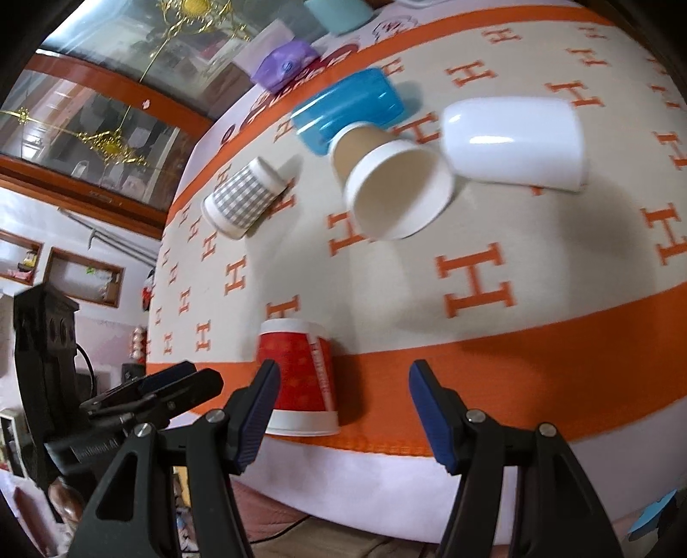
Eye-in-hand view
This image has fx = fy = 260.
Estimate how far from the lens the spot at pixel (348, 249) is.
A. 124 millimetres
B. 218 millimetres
B. 218 millimetres
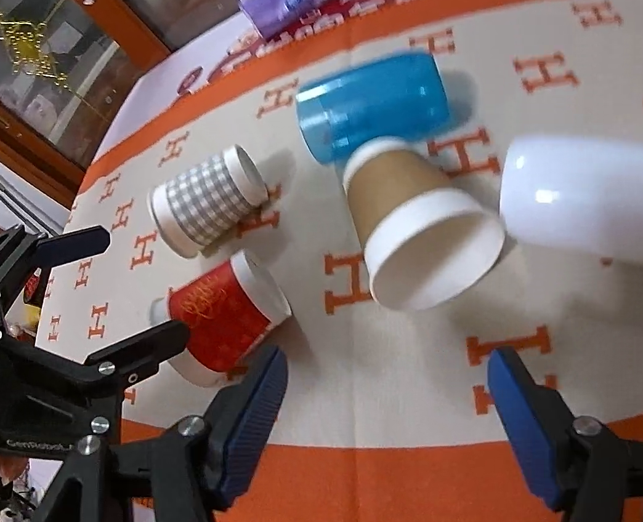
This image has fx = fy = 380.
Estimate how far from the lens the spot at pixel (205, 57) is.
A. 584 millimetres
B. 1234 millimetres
A. 584 millimetres
